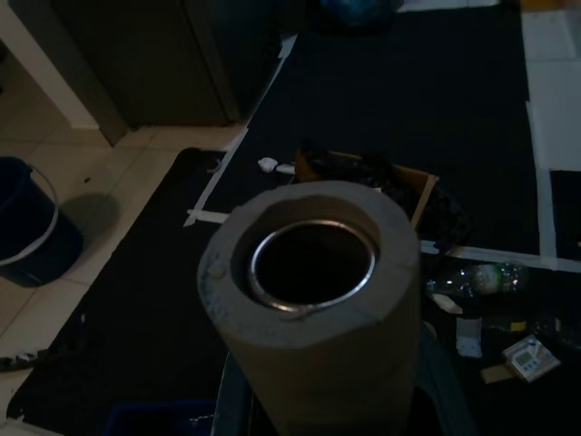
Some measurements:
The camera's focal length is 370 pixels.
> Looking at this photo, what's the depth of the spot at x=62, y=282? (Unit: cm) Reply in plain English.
93.1 cm.
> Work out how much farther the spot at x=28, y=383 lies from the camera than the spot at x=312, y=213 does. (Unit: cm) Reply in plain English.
69.6 cm, approximately.
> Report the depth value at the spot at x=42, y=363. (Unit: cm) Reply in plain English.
Roughly 78.4 cm from the viewpoint.
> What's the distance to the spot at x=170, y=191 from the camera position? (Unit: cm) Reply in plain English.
The depth is 105.2 cm.
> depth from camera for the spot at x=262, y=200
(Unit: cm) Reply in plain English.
Around 7.0 cm.
